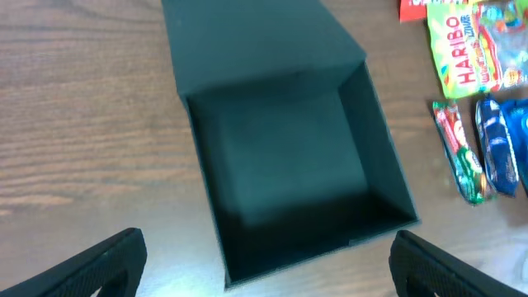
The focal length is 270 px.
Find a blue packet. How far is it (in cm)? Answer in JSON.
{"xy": [499, 152], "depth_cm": 35.4}
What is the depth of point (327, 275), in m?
0.320
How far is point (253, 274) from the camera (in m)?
0.241
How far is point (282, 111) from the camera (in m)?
0.347
